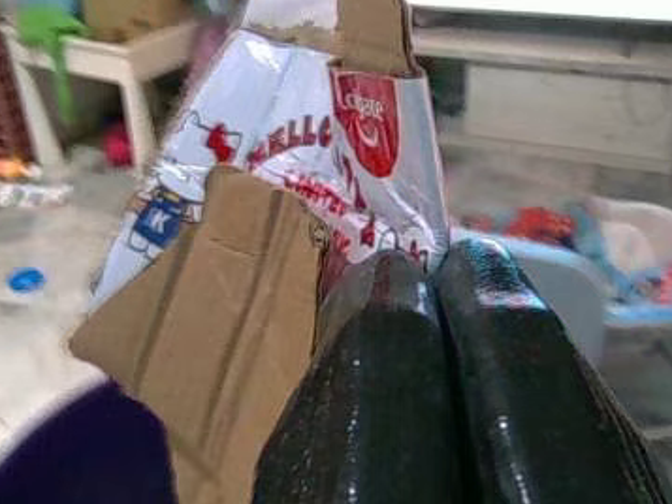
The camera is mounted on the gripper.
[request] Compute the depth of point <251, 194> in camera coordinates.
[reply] From where the picture was taken, point <251, 194> is about 15.2 centimeters away.
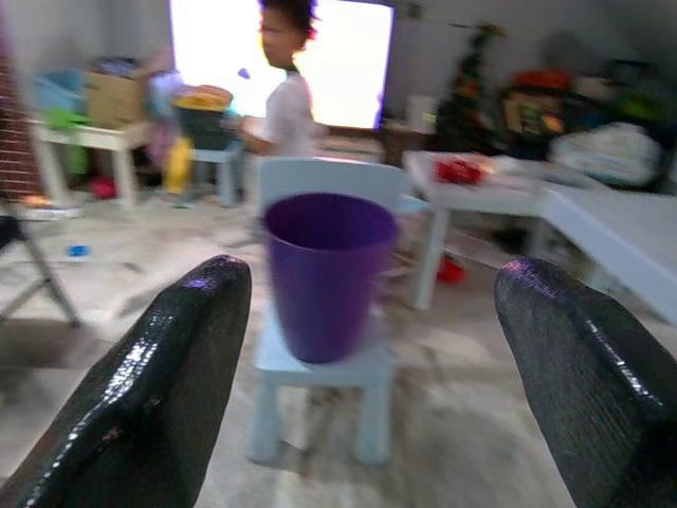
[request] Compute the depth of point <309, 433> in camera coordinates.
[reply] From where the picture was taken, point <309, 433> is about 104.9 centimeters away.
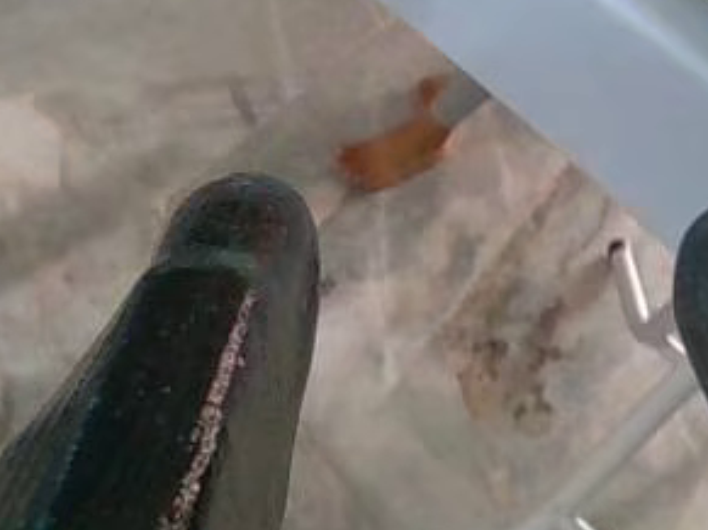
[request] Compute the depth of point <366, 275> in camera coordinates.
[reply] From where the picture was taken, point <366, 275> is about 101.6 centimeters away.
